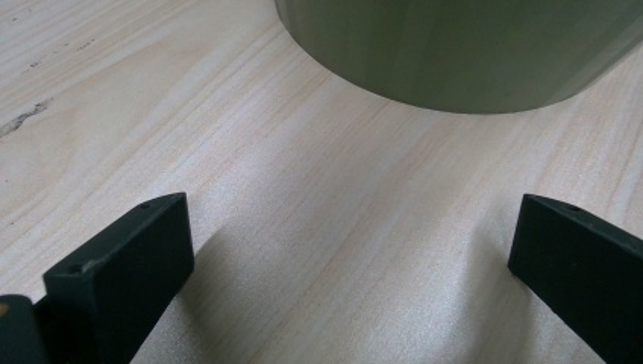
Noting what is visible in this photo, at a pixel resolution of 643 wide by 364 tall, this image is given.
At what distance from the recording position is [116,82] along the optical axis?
0.423ft

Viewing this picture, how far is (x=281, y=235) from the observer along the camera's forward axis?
0.333 feet

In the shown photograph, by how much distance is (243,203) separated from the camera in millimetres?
106

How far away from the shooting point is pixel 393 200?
0.107 meters

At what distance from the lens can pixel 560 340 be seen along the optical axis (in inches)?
3.49

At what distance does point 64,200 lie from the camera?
0.106 meters

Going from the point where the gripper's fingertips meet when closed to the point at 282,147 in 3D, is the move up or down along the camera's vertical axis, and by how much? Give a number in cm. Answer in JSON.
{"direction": "up", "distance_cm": 2.0}

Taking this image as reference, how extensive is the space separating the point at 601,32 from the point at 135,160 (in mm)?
147

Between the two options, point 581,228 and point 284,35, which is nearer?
point 581,228

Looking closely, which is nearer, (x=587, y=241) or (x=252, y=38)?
(x=587, y=241)

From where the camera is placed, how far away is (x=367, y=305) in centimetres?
9.2

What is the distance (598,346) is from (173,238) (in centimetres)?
9.2

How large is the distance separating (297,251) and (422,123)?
0.212 ft

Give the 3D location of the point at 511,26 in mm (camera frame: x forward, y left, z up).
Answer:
(87, -50, 41)

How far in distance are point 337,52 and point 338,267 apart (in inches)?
2.99

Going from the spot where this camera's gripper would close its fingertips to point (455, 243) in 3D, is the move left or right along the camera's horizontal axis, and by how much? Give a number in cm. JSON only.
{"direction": "right", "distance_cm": 3.2}

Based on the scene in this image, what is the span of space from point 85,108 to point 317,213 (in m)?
0.097

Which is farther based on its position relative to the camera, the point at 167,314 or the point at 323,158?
the point at 323,158

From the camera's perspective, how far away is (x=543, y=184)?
0.361 feet

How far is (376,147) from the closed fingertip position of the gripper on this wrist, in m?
0.022

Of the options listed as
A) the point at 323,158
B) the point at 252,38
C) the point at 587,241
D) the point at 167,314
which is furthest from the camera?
the point at 252,38

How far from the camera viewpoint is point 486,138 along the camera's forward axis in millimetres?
118

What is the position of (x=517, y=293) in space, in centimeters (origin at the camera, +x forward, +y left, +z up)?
(9.4, -5.7, -3.2)

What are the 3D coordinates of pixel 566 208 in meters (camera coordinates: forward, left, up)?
(0.074, -0.056, -0.006)

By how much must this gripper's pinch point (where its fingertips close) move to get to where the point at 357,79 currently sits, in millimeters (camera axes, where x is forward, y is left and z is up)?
(12, -4, 46)

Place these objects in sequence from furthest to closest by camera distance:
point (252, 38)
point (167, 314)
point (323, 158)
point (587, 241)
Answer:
point (252, 38)
point (323, 158)
point (167, 314)
point (587, 241)

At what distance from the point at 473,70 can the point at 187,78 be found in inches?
4.12
